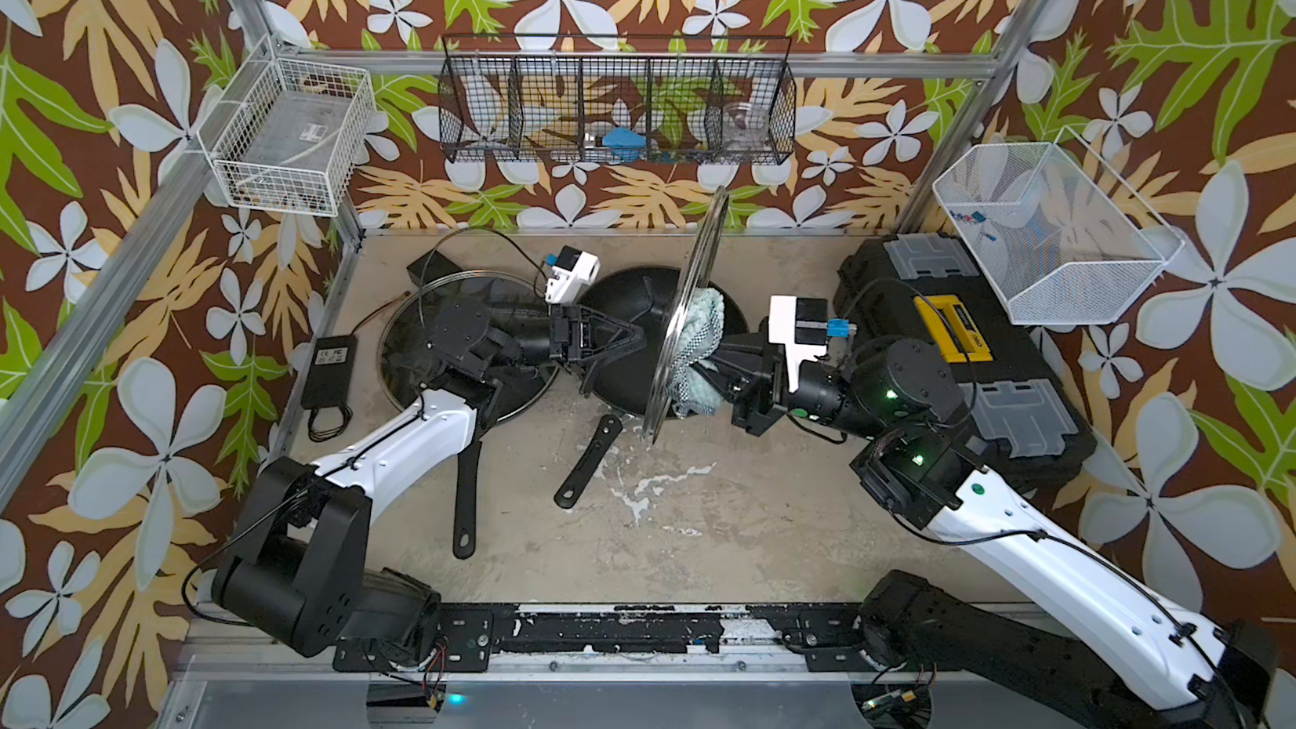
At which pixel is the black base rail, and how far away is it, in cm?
(829, 638), 75.7 cm
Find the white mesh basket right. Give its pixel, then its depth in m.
(1061, 239), 0.834 m
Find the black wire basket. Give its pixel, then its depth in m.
(586, 101), 0.992 m
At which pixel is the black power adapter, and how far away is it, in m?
(331, 374), 1.000 m
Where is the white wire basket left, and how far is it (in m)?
(291, 137), 0.873 m
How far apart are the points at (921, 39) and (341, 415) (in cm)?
114.3
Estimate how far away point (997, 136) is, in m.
0.987
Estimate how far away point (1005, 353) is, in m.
0.836
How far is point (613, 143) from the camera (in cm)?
96.7
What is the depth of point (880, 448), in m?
0.516
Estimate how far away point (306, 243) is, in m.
1.091
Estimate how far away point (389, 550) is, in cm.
83.4
